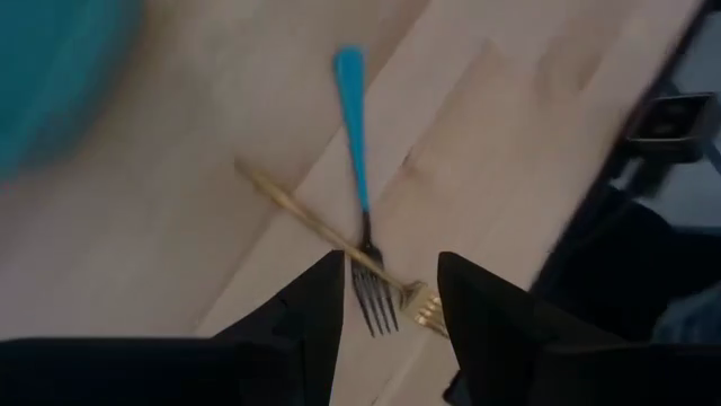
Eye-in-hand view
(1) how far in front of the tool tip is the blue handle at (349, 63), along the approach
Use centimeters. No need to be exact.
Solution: Approx. 13 cm.
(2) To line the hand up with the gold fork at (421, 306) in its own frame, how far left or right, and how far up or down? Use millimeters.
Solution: The sideways and vertical offset from the gripper's axis to the gold fork at (421, 306) is 31 mm to the right and 97 mm down.
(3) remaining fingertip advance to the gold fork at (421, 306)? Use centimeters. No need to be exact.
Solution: 12 cm from the fingertips.
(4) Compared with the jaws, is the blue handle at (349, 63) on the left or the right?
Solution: Easy: left.
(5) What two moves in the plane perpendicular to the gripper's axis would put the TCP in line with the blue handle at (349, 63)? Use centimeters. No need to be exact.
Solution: The gripper should go 2 cm to the left and 6 cm up.
